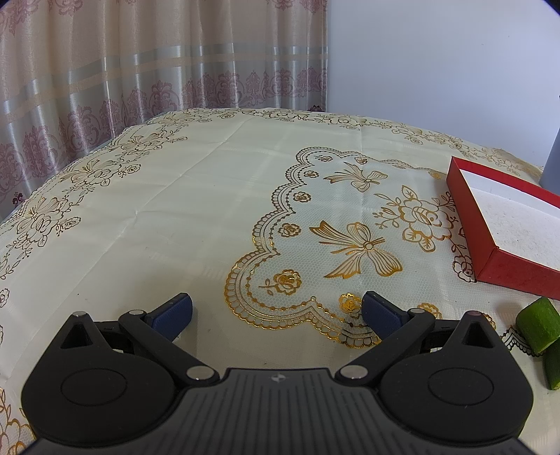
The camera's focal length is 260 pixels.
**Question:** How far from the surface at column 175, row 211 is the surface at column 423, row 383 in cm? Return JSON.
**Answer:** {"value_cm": 24.8}

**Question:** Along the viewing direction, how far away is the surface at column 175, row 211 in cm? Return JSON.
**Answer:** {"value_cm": 24.7}

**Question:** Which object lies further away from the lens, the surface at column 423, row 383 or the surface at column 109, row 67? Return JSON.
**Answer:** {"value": "surface at column 109, row 67"}

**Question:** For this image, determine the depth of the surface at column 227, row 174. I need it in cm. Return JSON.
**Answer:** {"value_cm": 30.5}

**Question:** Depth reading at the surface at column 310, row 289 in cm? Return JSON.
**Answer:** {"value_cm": 17.5}

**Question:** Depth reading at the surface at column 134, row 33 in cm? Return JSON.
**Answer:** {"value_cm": 49.8}

